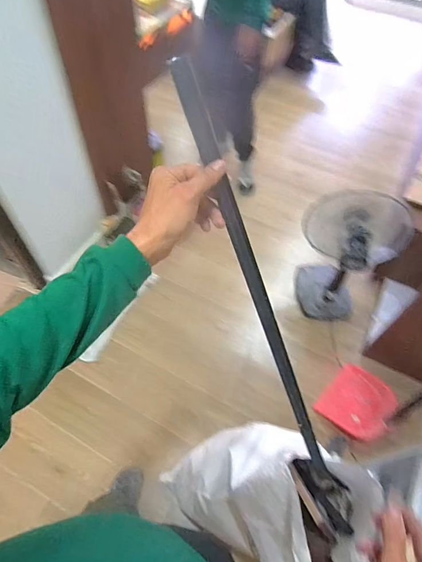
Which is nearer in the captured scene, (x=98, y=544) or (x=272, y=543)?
(x=98, y=544)

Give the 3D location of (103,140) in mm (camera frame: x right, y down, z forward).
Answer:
(-471, -618, 1571)

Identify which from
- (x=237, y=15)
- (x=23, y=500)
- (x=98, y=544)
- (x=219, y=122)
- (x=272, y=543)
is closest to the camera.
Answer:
(x=98, y=544)

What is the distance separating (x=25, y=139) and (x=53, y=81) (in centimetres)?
23.3

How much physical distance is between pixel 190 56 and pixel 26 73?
0.970 m

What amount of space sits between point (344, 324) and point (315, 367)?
0.242 m

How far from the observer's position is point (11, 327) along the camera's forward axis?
33.8cm

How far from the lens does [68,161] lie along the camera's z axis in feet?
4.698

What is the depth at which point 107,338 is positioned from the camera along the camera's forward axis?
165.0 centimetres

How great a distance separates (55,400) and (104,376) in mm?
211

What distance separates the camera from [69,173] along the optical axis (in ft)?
4.762

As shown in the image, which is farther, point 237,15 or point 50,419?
point 237,15

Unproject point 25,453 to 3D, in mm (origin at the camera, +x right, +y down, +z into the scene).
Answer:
(-695, 645, 1342)

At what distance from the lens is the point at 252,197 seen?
7.126 feet

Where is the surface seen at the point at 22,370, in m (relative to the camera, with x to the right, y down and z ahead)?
(-0.181, 0.087, 0.344)

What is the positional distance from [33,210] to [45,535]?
1287 millimetres

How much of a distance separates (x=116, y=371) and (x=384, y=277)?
1356 millimetres

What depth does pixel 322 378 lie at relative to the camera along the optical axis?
66.15 inches

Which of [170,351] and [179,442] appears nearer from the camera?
[179,442]

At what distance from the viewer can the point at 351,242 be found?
1439mm

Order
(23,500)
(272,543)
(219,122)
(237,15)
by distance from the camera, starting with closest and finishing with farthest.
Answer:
1. (272,543)
2. (23,500)
3. (237,15)
4. (219,122)

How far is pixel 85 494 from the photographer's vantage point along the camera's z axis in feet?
4.460

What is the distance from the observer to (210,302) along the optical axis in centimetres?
163.0
